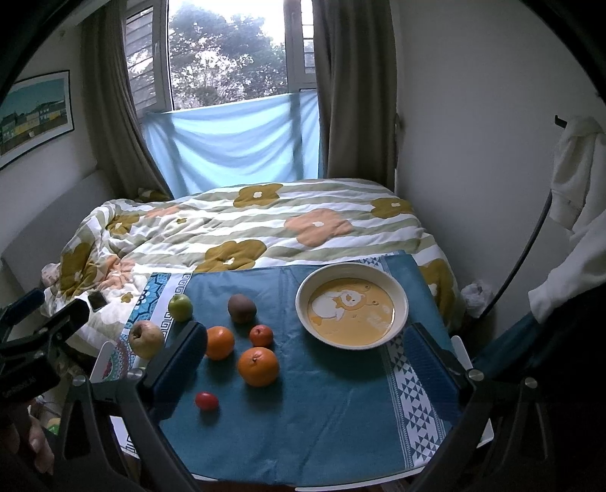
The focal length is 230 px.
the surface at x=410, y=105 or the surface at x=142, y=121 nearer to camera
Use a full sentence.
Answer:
Of the two, the surface at x=410, y=105 and the surface at x=142, y=121, the one nearest the camera is the surface at x=410, y=105.
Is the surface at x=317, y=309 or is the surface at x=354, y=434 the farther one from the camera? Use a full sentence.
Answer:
Between the surface at x=354, y=434 and the surface at x=317, y=309, the one that lies farther from the camera is the surface at x=317, y=309.
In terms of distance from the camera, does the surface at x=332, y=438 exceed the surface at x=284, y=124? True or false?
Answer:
False.
